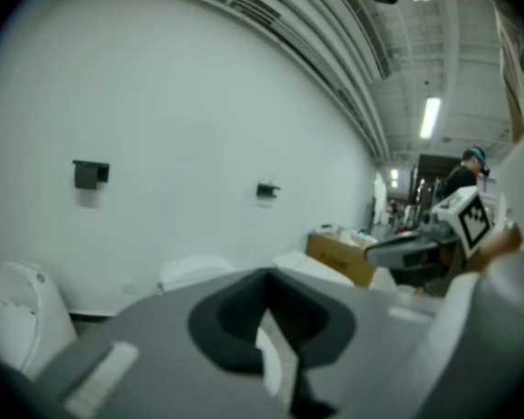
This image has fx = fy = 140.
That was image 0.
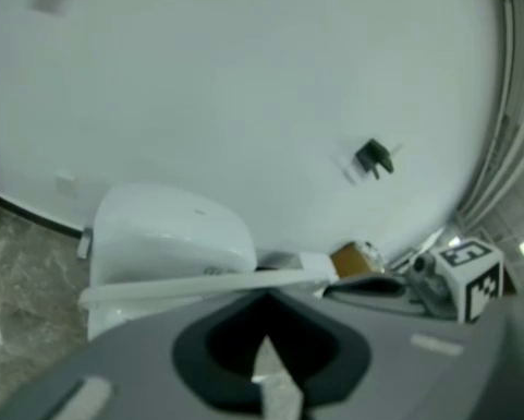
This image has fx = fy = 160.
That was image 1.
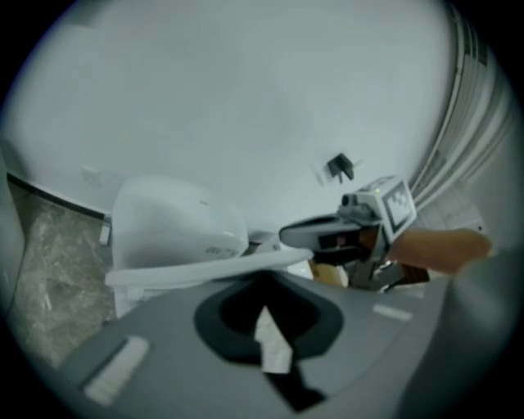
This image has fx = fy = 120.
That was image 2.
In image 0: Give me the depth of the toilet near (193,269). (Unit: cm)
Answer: approx. 59.8 cm
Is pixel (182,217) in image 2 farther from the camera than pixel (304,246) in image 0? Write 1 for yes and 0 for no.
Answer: 0
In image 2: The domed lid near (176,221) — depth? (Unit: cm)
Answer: approx. 21.8 cm
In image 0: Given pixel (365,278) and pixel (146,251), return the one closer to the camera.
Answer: pixel (146,251)
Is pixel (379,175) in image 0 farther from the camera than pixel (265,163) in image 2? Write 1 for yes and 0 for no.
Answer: 1
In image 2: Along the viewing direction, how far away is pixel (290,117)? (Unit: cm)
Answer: approx. 36.1 cm
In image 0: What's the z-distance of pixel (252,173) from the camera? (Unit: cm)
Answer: approx. 101.6 cm
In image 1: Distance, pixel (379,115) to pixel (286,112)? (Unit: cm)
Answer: approx. 37.5 cm
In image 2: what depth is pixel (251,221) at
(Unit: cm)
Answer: approx. 89.8 cm
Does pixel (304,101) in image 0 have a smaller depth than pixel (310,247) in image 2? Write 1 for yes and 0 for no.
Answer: 0
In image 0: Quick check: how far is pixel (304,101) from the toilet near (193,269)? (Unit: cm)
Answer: approx. 170.0 cm
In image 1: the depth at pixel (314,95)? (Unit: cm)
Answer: approx. 40.3 cm
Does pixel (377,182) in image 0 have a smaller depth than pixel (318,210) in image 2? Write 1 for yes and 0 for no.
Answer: 0
